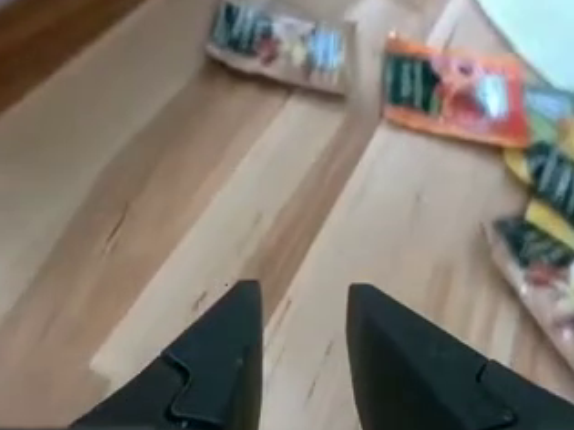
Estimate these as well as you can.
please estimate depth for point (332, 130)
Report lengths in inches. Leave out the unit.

11.0

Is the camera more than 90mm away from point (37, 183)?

Yes

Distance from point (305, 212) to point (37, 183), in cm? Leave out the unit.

10.7

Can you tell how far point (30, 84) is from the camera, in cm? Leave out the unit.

24.6

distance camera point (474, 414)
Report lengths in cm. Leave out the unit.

6.2

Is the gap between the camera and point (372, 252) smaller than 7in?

No

